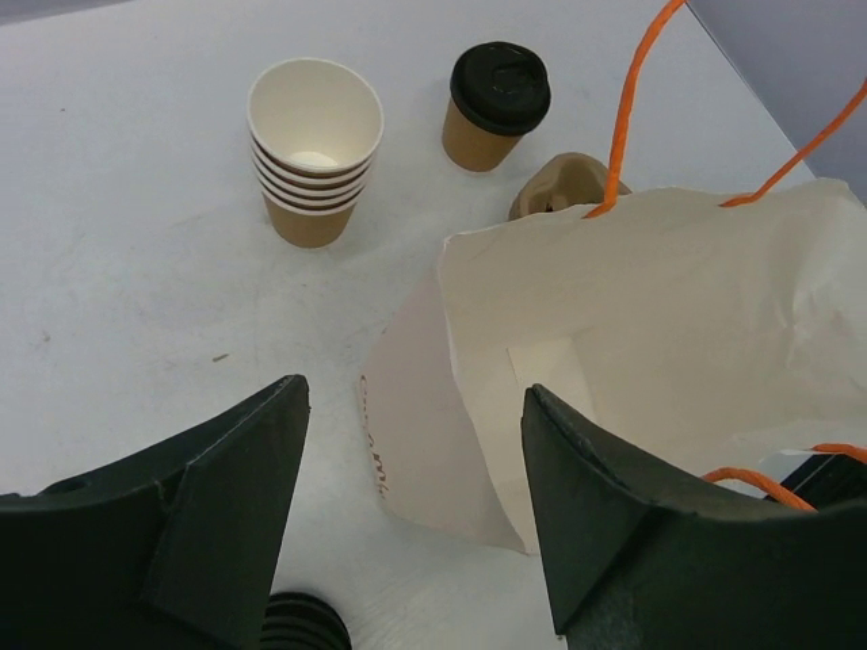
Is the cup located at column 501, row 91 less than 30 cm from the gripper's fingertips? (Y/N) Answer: N
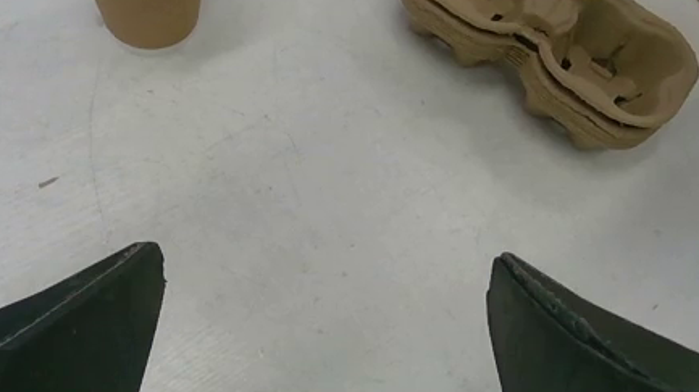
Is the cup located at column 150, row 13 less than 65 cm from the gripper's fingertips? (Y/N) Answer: Y
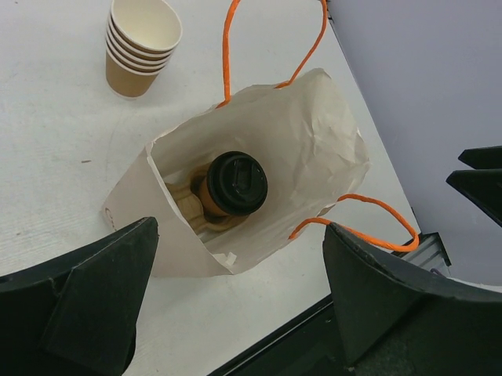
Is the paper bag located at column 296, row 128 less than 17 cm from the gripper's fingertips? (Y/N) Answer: N
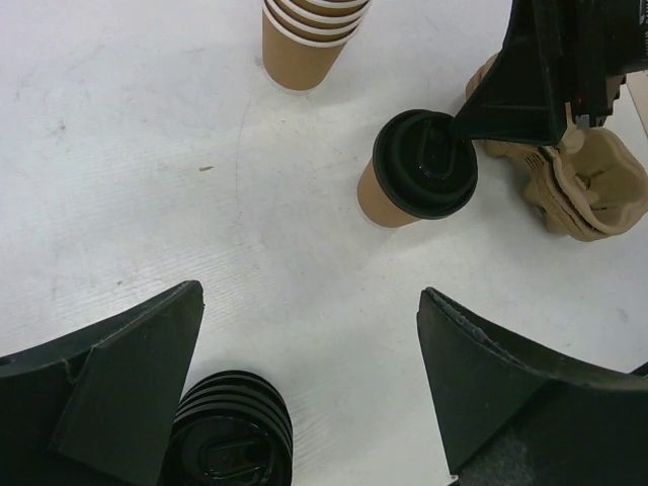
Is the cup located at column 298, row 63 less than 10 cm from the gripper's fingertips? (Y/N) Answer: N
